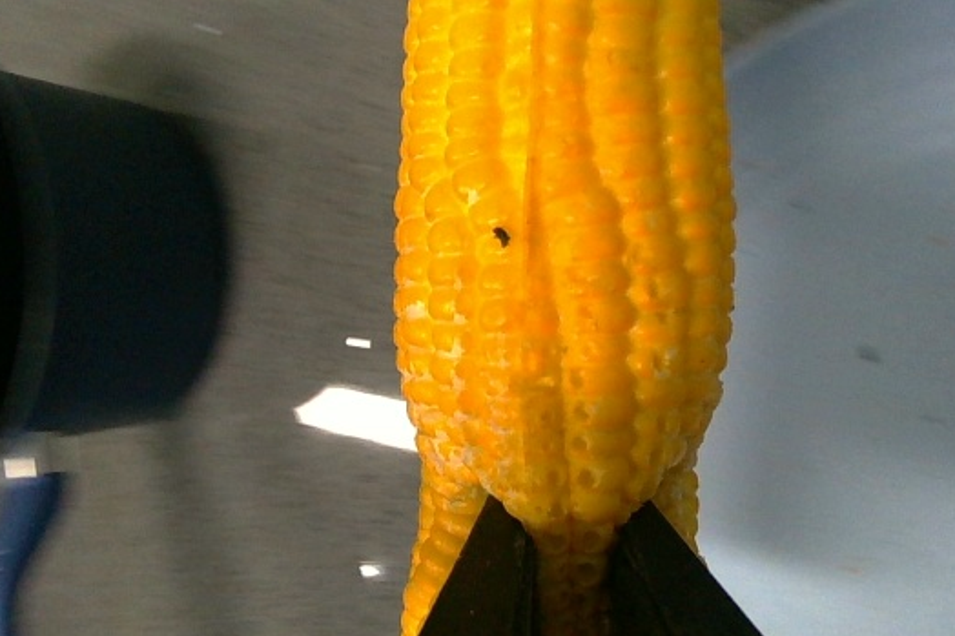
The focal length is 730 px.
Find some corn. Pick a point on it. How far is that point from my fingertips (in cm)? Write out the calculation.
Where the fingertips would meet: pixel (540, 490), depth ≈ 10.0 cm
Corn: pixel (565, 205), depth ≈ 8.4 cm
Forward = object depth - fingertip depth = 8.4 - 10.0 = -1.6 cm
Right of the fingertips ≈ 0.2 cm
Down from the fingertips ≈ -3.7 cm
Straight-line distance = √(forward² + right² + down²) = √((-1.6)² + 0.2² + (-3.7)²) = 4.0 cm
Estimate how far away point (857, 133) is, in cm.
17.5
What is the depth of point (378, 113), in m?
0.292
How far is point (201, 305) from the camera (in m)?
0.324
